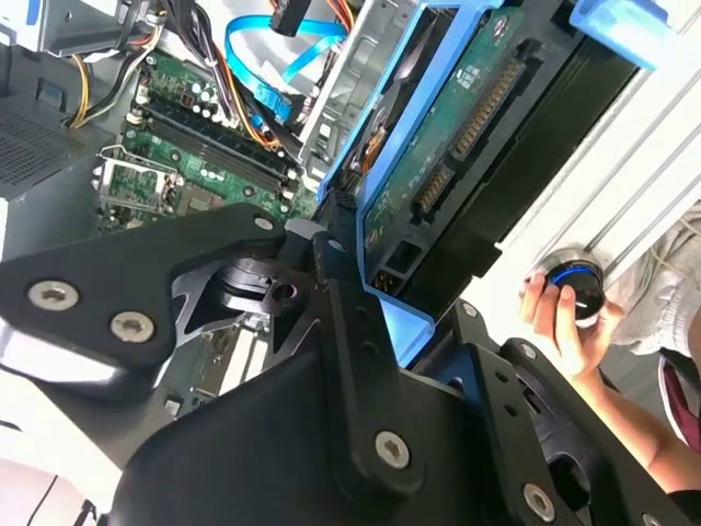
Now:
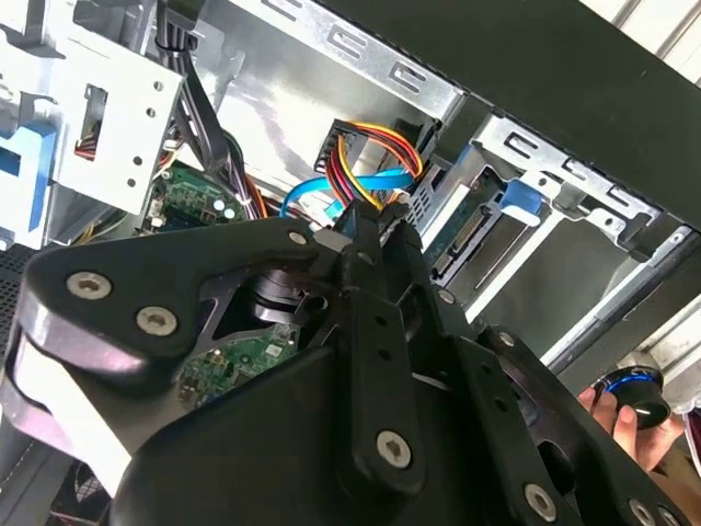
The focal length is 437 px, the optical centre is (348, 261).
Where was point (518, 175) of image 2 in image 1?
out of view
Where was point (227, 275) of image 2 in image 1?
on the gripper
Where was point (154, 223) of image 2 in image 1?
[140, 101]
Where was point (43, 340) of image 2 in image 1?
on the gripper
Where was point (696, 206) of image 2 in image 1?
out of view
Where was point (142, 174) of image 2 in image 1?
out of view
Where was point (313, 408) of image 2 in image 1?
on the gripper
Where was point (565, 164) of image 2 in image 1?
out of view
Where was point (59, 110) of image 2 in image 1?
out of view
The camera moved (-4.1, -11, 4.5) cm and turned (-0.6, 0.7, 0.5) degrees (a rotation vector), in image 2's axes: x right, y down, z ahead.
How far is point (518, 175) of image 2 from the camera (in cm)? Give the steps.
In image 1: out of view, so can't triangulate
Estimated depth ≈ 16.9 cm
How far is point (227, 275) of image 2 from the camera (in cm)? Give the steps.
In image 1: it moves with the camera, so can't triangulate
Estimated depth ≈ 8.8 cm
